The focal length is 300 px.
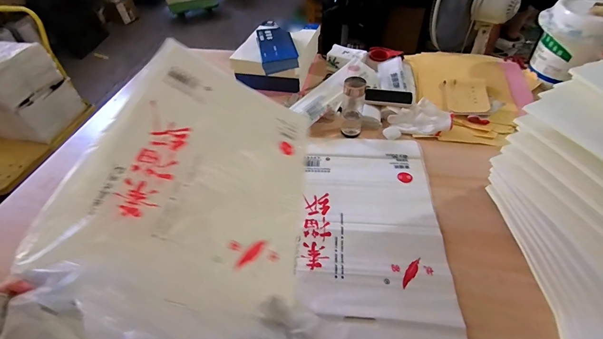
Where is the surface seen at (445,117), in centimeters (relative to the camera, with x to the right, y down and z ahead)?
(45.4, -16.4, 94.3)

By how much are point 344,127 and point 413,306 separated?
0.551 m

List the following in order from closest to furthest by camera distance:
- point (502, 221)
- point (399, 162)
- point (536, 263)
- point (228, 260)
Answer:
point (228, 260) < point (536, 263) < point (502, 221) < point (399, 162)

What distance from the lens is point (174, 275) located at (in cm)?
44.5

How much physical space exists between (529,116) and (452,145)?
370mm

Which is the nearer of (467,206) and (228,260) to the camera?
(228,260)

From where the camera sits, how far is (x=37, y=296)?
1.062 ft

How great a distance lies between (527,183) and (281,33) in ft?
3.071

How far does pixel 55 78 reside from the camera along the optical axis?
1.832 meters

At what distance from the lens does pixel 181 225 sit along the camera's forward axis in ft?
1.598

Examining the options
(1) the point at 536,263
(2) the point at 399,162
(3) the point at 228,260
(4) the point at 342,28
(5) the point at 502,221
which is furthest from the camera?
(4) the point at 342,28

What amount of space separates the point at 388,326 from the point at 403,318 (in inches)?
1.38

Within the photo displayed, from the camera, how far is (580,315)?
0.530 meters

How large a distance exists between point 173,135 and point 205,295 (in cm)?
30.1

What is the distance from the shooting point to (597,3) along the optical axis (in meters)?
0.985

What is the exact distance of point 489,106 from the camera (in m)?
0.988

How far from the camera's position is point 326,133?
1.001 meters

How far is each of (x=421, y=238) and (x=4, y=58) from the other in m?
2.196

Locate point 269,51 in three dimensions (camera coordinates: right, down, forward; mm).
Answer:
(-111, -413, 1050)

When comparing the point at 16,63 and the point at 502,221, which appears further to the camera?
the point at 16,63

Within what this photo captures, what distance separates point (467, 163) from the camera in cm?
89.3

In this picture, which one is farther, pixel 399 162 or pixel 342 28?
pixel 342 28

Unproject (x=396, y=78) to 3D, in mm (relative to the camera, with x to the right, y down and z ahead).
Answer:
(347, -335, 1095)
